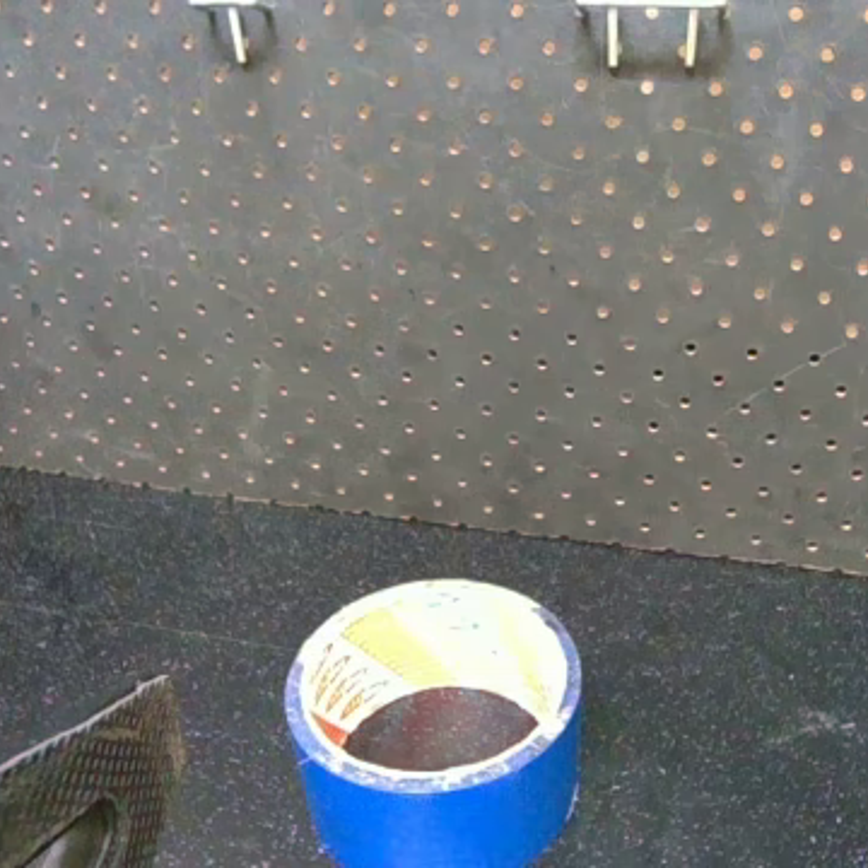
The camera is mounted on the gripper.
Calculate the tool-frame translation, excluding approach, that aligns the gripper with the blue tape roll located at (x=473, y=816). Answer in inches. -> left by 0.9 in, down by 5.0 in
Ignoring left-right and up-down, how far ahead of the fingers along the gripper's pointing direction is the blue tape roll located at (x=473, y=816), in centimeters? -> 7.3 cm
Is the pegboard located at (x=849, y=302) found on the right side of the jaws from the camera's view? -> yes
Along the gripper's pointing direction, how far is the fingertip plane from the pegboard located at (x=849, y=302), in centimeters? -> 23.5 cm
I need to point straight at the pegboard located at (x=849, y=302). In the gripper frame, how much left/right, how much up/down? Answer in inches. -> right by 4.5 in, down by 1.1 in
